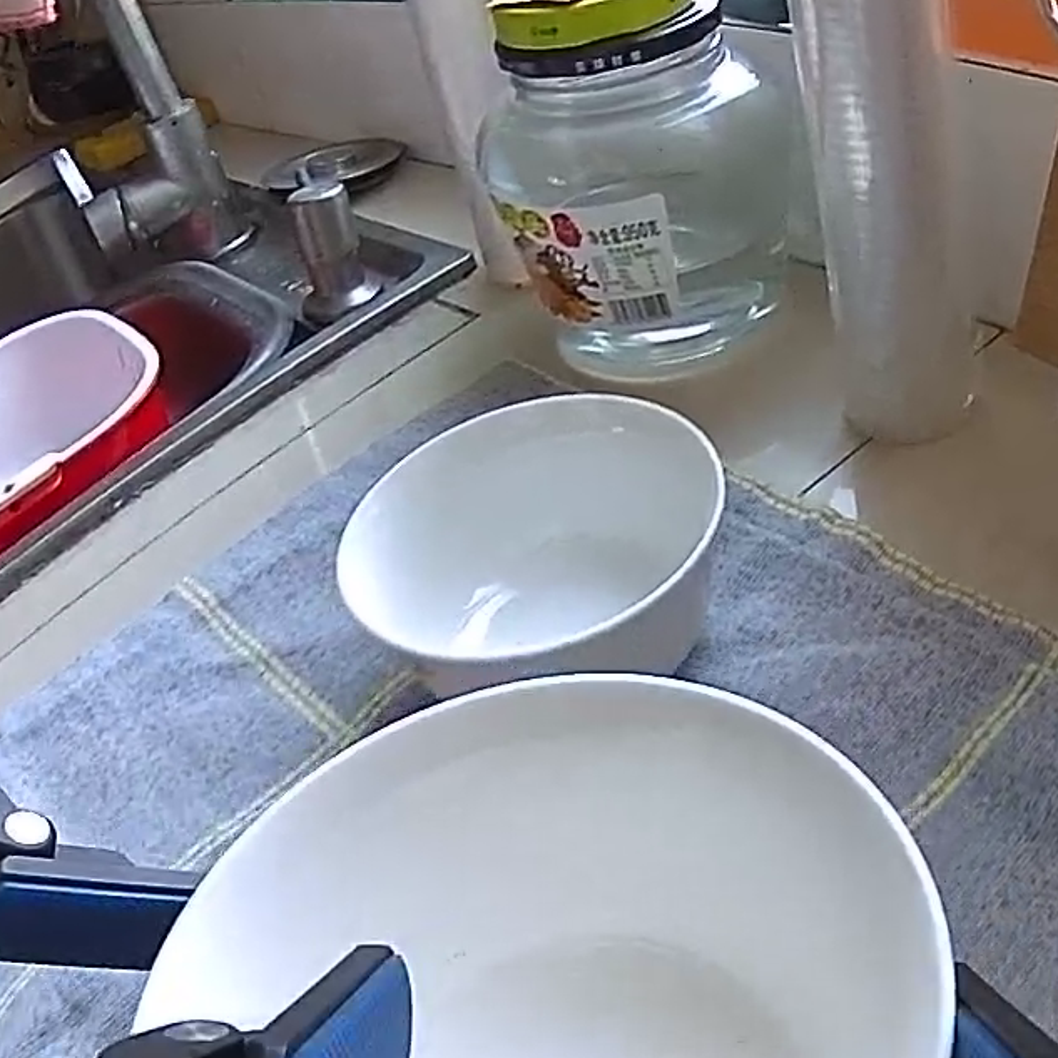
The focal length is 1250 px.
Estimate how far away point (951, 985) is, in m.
0.12
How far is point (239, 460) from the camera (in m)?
0.48
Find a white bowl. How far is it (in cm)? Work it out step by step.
Location: (540, 537)
Endpoints: (337, 563), (719, 524)
Size in the image = √((719 - 337)² + (563 - 524)²) = 384 px
Actual size ≈ 10.6 cm
Distance = focal length × actual size / size in the image = 1250 × 10.6 / 384 = 34.5 cm
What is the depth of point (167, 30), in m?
0.80
